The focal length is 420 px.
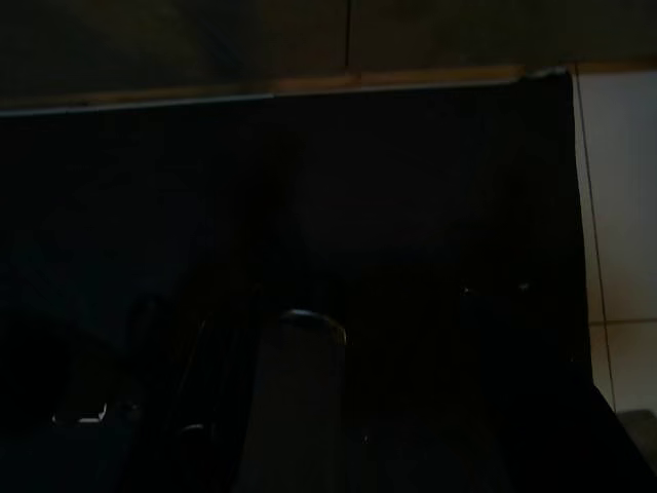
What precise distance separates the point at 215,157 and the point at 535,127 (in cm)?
54.2

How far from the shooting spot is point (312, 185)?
686 mm

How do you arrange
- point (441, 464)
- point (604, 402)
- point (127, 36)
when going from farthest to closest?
point (441, 464), point (127, 36), point (604, 402)

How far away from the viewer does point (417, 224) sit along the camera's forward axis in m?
0.68

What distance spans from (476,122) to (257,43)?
38.4cm

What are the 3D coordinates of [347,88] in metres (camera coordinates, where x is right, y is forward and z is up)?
(0.033, 0.687, 0.246)

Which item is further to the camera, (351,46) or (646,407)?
(646,407)

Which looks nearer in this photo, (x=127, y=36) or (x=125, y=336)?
(x=127, y=36)

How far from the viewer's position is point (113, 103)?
0.71 meters

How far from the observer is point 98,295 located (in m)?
0.68

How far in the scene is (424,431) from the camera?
25.33 inches

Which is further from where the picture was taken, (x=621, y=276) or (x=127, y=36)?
(x=621, y=276)

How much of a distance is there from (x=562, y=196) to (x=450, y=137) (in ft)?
0.69

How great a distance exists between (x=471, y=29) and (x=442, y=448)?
0.61 m

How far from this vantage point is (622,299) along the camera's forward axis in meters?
0.67

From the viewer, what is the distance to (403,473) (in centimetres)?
63.7

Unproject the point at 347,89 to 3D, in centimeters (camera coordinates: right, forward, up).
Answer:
(3.3, 68.8, 24.4)

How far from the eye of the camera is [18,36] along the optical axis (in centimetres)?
47.6

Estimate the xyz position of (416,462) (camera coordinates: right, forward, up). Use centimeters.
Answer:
(13.9, 63.9, -35.6)

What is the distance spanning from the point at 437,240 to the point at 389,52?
297 millimetres

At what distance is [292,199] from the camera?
0.69m

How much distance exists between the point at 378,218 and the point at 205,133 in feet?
1.07

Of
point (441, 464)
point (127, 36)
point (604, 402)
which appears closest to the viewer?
point (604, 402)
